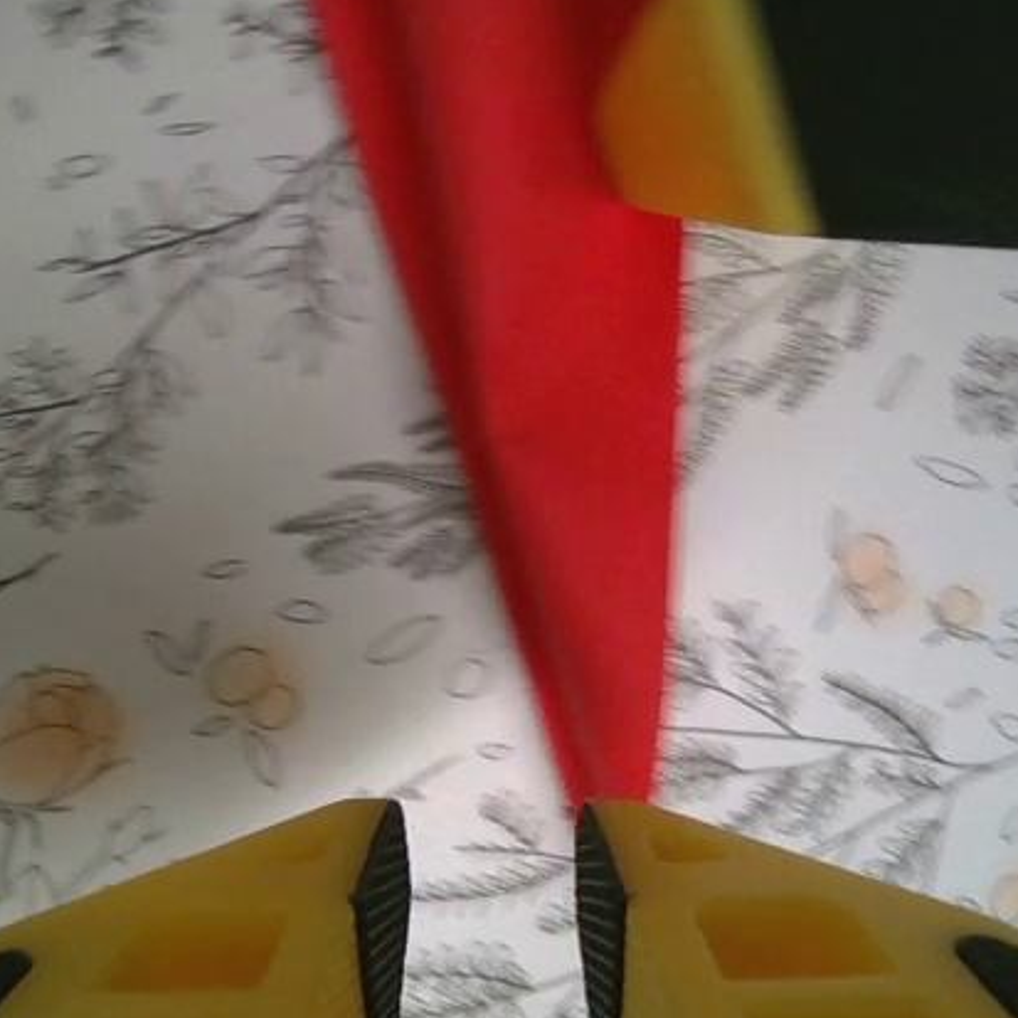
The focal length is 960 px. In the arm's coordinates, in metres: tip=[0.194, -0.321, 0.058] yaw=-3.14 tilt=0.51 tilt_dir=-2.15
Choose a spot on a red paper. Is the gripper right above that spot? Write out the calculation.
Red paper: at (474, 16)
Spot straight below the gripper: (395, 724)
Gap right in the picture: about 0.011 m
Gap up in the picture: about 0.098 m
Picture right, in the arm's axes = (cos(yaw), sin(yaw)) = (cos(-3.14), sin(-3.14)) = (-1.000, -0.002)
Picture up, in the arm's axes = (-sin(yaw), cos(yaw)) = (0.002, -1.000)
Move = gap right * picture right + gap up * picture up = 0.011 * (-1.000, -0.002) + 0.098 * (0.002, -1.000) = (-0.011, -0.098) m
Goal = tip + move = (0.194, -0.321) + (-0.011, -0.098) = (0.183, -0.419) m
Length of the move = sqrt((-0.011)^2 + (-0.098)^2) = 0.099 m
Lined up (within 0.02 m)? 0.099 >= 0.02, so no
